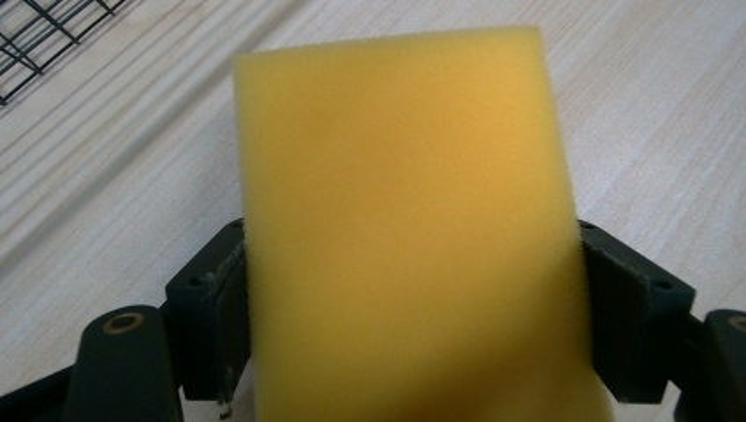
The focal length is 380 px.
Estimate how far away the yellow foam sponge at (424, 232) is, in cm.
8.1
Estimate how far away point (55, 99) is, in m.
0.112
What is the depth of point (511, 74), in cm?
8.1
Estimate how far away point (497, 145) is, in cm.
7.8
